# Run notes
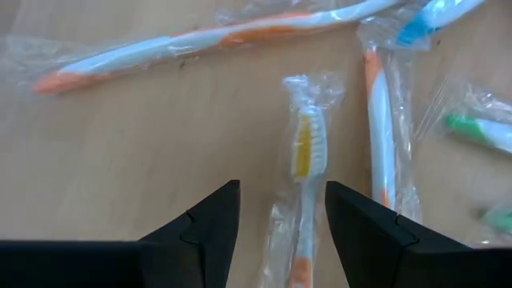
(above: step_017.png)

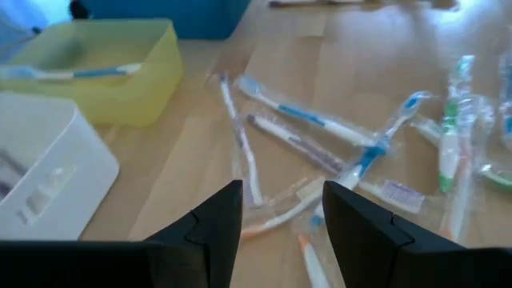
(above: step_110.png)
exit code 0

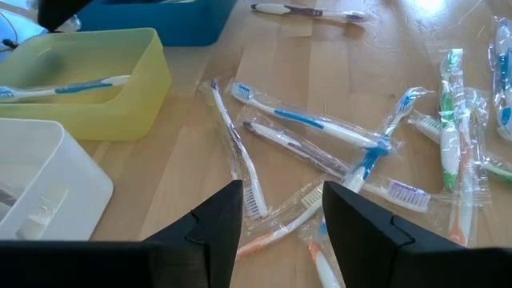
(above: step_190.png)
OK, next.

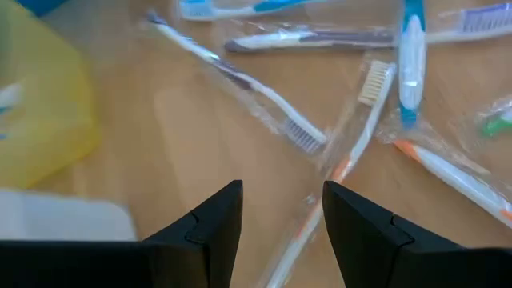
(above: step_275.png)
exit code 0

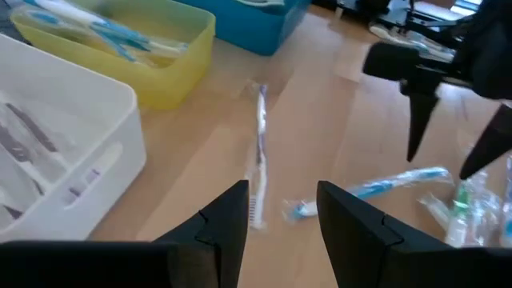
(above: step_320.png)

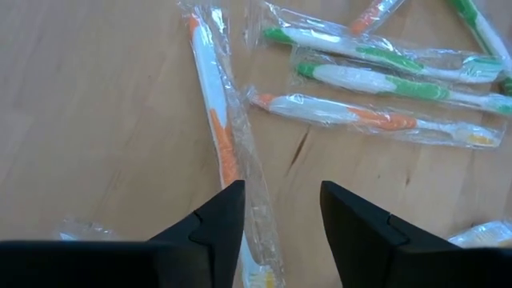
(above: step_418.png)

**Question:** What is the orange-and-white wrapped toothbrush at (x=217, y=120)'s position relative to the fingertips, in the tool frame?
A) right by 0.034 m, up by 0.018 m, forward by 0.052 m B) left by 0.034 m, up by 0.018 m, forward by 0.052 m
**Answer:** B)

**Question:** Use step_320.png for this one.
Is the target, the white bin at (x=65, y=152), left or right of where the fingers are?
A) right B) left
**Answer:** B)

